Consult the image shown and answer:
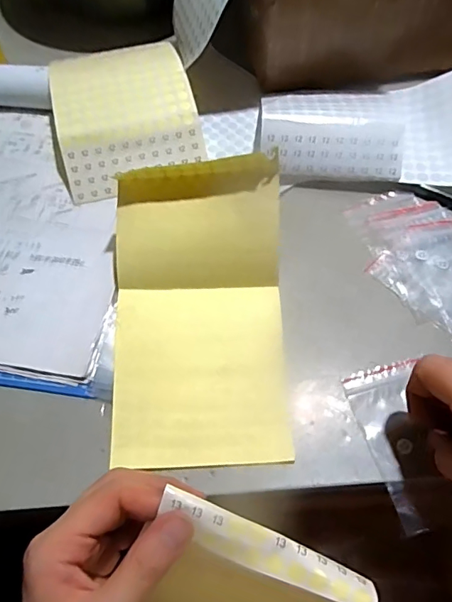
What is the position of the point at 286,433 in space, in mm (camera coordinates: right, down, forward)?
(42, 93, 327)

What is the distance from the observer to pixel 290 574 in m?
0.241

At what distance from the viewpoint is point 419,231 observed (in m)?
0.419

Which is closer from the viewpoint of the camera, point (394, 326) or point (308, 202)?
point (394, 326)

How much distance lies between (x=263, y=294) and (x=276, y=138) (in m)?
0.148

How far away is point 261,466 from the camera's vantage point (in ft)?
1.042

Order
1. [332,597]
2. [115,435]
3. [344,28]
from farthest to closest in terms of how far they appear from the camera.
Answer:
1. [344,28]
2. [115,435]
3. [332,597]

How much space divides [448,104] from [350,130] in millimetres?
114

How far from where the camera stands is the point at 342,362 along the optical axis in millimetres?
357

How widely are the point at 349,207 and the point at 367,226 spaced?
2.6 centimetres

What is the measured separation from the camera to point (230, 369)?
13.78 inches

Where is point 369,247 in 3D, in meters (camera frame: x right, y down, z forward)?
(0.121, -0.043, 0.411)

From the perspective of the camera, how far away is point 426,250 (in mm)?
408

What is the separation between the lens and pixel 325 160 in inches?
17.20

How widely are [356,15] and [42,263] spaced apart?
1.201ft

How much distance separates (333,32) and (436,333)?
308 mm

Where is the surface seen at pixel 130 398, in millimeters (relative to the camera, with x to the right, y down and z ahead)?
(-67, 70, 336)

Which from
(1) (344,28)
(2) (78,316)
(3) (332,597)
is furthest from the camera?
(1) (344,28)

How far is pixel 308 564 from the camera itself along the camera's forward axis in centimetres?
24.4

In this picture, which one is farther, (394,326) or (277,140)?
(277,140)

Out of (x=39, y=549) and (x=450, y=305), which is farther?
(x=450, y=305)

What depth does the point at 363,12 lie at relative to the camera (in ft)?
1.546
